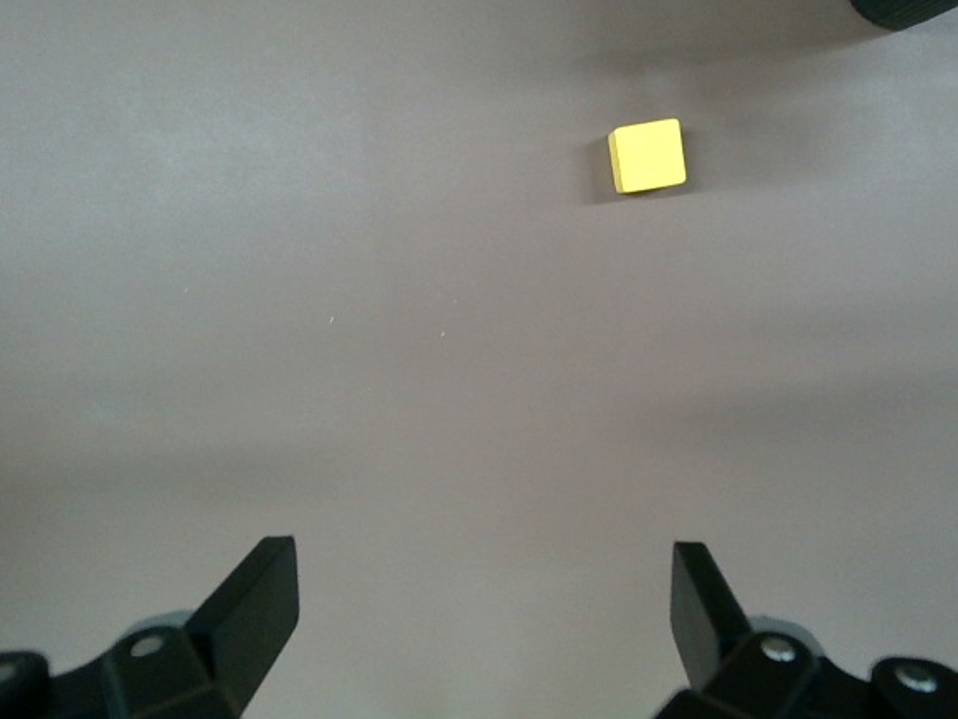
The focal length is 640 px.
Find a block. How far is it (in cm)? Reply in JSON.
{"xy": [646, 157], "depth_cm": 49.3}
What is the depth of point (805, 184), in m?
0.54
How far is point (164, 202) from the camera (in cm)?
54.9
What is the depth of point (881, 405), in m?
0.58
